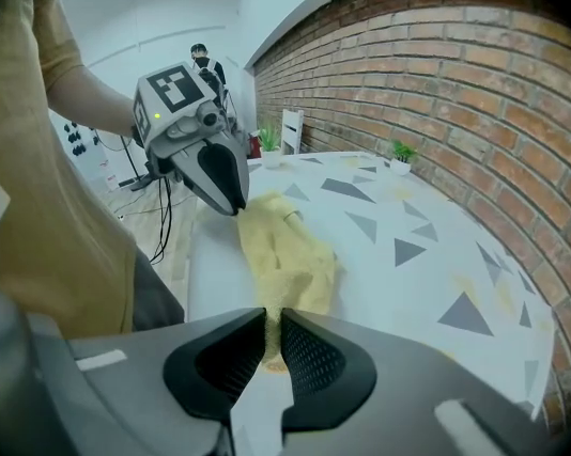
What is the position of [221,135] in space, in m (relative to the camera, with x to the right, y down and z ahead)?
(-0.084, -0.126, 0.190)

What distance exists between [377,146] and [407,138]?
0.430 ft

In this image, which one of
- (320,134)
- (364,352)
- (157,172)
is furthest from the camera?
(320,134)

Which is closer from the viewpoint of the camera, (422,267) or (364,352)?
(364,352)

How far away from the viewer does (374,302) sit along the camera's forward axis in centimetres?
15.3

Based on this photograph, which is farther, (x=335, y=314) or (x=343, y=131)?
(x=343, y=131)

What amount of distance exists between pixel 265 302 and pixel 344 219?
195mm

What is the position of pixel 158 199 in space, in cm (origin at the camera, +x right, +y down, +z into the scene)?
(-158.5, -37.2, 167.1)

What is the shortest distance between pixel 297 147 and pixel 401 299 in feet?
3.495

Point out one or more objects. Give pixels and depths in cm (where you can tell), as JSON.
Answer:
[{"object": "towel", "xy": [284, 251], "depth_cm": 18.5}, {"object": "brick wall", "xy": [447, 80]}]

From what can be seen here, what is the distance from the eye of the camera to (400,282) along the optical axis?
0.556ft

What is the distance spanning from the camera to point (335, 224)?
24.6 centimetres

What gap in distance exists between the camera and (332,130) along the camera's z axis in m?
0.743

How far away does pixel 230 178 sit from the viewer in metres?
0.212

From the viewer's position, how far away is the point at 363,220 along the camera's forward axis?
0.838 ft

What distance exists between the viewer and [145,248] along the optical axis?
1.100 metres

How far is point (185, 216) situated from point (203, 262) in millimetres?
1532

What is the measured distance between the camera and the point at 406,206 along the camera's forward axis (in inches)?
11.58
